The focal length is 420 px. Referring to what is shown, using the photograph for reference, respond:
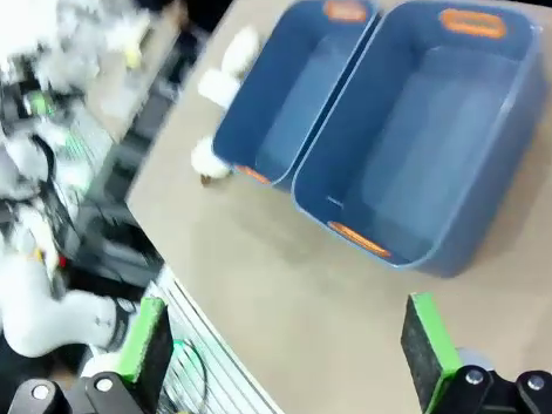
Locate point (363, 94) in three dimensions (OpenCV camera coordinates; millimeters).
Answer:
(104, -132, 482)

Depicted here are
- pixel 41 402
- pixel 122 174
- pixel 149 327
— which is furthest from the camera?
pixel 122 174

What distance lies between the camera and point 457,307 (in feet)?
1.28

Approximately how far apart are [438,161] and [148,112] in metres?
1.61

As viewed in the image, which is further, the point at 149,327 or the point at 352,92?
the point at 352,92

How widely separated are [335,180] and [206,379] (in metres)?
0.56

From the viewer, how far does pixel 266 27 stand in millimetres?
831

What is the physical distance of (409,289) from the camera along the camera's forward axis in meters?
0.44

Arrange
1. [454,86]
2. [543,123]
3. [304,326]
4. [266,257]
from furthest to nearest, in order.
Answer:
1. [266,257]
2. [304,326]
3. [454,86]
4. [543,123]

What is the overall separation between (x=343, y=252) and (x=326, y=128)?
15.4 centimetres

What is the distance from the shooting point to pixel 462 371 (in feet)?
0.31

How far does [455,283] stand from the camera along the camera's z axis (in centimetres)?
40.1

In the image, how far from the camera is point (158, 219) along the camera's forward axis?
34.53 inches

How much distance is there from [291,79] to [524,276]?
1.527 ft

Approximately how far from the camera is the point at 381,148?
1.688 ft

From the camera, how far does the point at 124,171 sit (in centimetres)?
188.9

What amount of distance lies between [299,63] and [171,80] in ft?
4.11

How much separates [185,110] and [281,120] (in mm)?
372

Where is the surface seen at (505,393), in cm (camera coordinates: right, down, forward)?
(5.7, 4.7, 8.9)

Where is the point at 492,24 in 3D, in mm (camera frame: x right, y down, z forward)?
(230, -191, 380)

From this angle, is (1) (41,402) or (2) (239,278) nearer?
(1) (41,402)

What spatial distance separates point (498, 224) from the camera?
1.267 ft

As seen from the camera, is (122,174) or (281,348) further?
(122,174)
